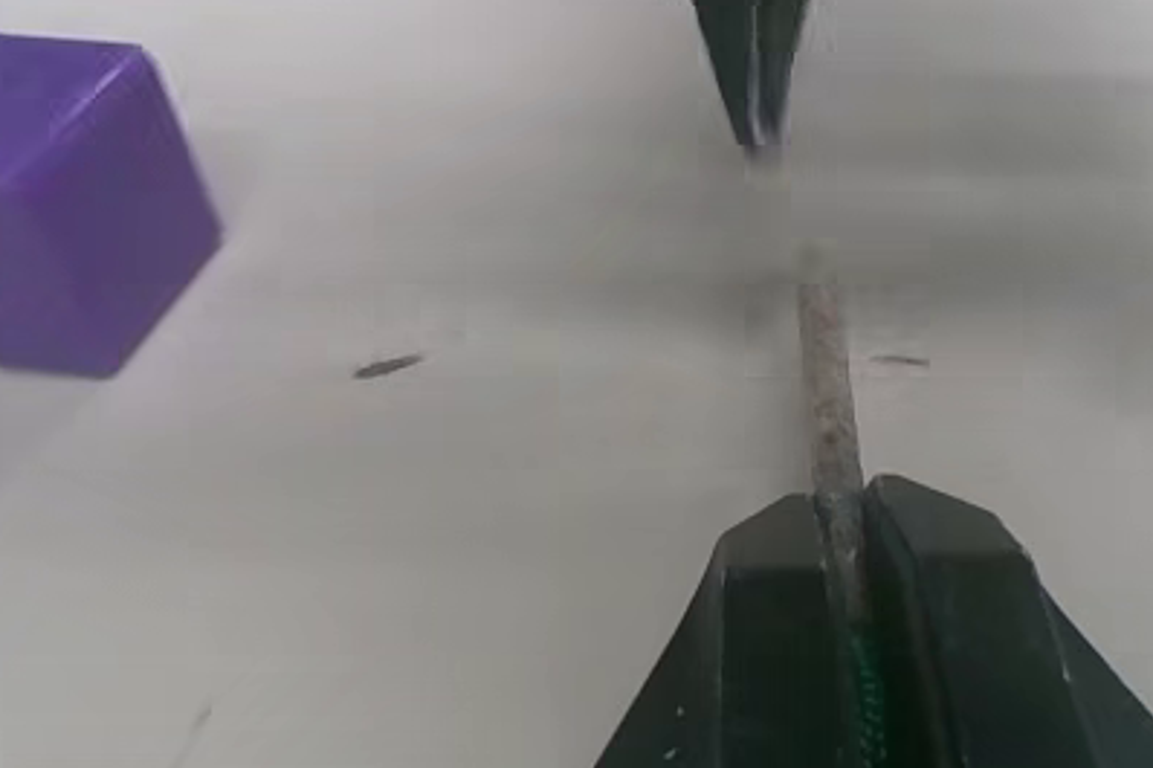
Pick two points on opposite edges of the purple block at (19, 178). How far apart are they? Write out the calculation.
True span ≈ 3.9 cm
Opposite edges: (5, 363), (30, 39)
Span in the image = sqrt((30 - 5)^2 + (363 - 39)^2) = 325 px
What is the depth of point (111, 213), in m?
0.134
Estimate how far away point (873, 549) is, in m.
0.088
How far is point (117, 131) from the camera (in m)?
0.132
